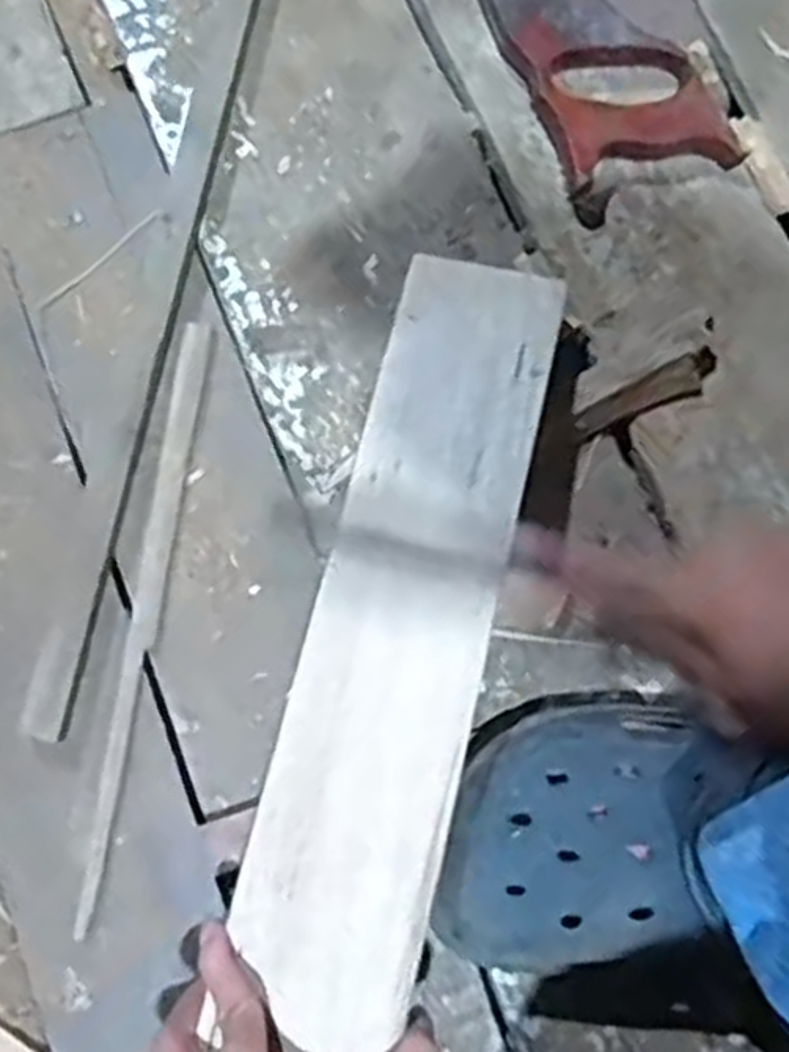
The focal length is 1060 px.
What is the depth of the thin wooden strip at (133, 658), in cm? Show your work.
Opposite edges: (199, 320), (79, 942)
Real size: about 33.7 cm
Apparent size = sqrt((199 - 79)^2 + (942 - 320)^2) = 633 px
Depth = focal length * real size / apparent size = 1060 * 33.7 / 633 = 56.4 cm
